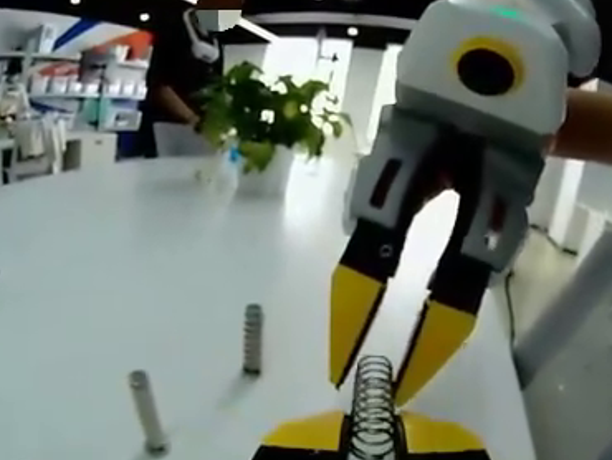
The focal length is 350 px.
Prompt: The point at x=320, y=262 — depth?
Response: Around 0.489 m.

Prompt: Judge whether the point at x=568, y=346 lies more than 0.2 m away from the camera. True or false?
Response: True

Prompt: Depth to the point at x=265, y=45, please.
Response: Somewhere near 5.275 m.

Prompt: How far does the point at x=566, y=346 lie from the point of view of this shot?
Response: Its depth is about 0.253 m.

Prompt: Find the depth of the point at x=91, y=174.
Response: The depth is 0.946 m.

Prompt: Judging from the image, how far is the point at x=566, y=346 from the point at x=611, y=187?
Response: Best guess: 4.732 m.

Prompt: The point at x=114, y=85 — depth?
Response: Maybe 3.917 m.

